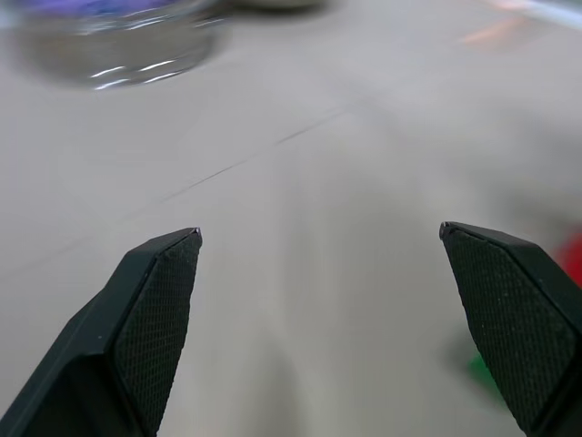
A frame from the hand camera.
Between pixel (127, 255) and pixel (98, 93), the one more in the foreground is pixel (127, 255).
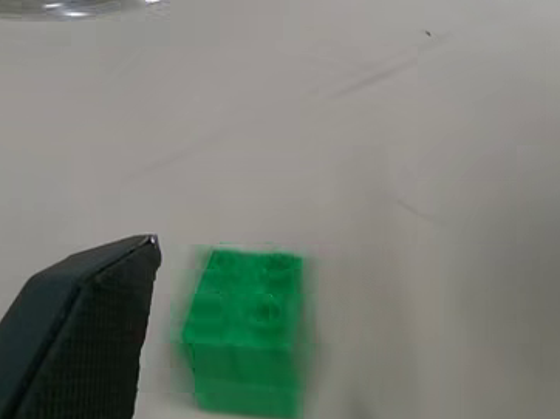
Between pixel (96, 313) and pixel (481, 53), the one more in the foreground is pixel (96, 313).
